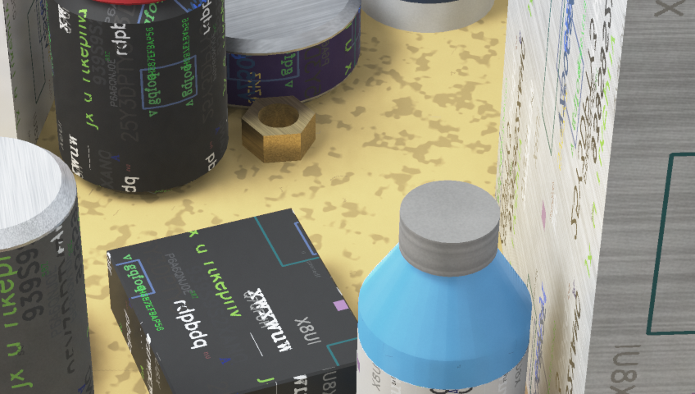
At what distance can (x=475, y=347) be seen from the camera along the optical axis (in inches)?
25.26

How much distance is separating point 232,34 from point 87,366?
0.768 ft

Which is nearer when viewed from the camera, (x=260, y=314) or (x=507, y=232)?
(x=260, y=314)

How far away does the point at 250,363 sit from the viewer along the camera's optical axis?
717mm

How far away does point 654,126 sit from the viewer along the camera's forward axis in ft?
1.856

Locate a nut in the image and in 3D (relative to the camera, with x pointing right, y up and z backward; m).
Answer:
[278,129], at (-0.027, 0.027, -0.845)

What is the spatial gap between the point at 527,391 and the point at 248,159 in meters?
0.167

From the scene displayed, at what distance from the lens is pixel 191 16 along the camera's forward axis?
786mm

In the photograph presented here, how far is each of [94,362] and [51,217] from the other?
0.510ft

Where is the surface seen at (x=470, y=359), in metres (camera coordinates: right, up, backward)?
(0.037, -0.049, -0.642)

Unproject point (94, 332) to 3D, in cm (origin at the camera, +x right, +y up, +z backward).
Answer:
(-9.1, -4.9, -77.1)

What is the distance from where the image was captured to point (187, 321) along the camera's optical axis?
733 mm

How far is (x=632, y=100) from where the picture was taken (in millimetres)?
560

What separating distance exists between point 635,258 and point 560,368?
8.4cm

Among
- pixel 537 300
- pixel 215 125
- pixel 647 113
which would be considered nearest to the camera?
pixel 647 113

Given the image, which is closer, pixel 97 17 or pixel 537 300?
pixel 537 300

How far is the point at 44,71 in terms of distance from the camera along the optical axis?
0.861 meters

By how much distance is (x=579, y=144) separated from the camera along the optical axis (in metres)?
0.620
